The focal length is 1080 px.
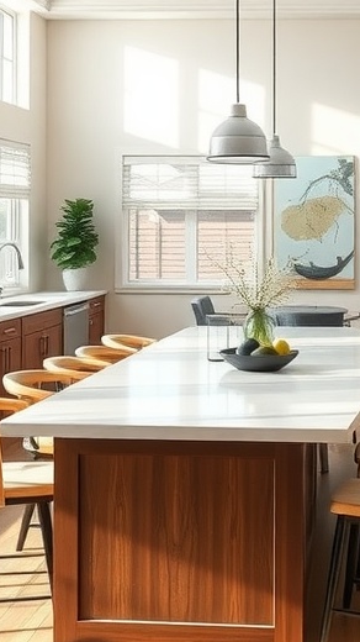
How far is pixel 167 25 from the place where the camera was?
28.8ft

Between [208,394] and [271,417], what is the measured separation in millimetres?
564

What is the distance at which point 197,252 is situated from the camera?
8985mm

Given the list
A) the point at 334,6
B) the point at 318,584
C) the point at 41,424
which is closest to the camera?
the point at 41,424

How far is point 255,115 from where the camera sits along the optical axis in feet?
28.8

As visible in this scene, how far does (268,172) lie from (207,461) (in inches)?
127

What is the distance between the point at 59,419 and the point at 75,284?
540 centimetres

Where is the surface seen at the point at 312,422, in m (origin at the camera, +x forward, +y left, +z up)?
(3.39, -0.42, -0.32)

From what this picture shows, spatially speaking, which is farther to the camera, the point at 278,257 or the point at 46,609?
the point at 278,257

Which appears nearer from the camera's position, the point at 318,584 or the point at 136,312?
the point at 318,584

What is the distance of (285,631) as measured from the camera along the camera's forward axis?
3.46m

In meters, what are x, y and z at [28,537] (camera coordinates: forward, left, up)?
(4.89, 0.67, -0.96)

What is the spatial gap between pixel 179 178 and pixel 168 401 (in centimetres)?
532

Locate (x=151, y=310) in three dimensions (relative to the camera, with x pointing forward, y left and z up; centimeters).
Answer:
(906, 24, 9)

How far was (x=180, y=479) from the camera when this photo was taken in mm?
3491

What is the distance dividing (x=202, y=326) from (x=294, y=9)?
2.87 meters

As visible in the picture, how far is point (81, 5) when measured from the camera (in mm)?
8558

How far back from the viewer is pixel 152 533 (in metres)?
3.51

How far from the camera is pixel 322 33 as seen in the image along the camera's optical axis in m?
8.58

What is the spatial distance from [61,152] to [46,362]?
4211 mm

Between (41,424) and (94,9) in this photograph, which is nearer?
(41,424)

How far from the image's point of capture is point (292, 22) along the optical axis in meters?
8.61

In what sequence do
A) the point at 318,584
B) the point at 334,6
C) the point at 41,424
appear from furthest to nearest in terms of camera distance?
the point at 334,6 → the point at 318,584 → the point at 41,424
